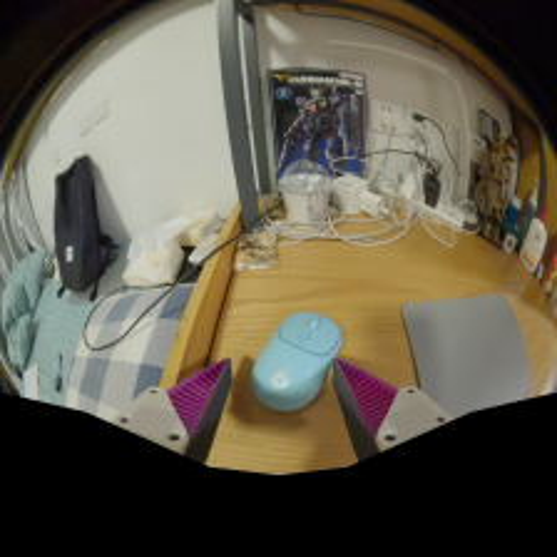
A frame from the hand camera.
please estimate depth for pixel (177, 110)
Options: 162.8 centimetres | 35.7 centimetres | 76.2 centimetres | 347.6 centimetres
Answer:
35.7 centimetres
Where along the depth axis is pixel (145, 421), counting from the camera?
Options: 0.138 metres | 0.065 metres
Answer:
0.065 metres
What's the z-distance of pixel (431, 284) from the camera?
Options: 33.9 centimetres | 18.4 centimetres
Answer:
18.4 centimetres
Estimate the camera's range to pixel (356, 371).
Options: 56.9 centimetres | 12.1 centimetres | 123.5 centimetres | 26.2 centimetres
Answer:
12.1 centimetres
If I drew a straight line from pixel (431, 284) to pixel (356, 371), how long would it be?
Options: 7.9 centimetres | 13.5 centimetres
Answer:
13.5 centimetres
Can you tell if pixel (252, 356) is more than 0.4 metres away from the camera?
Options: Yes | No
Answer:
No
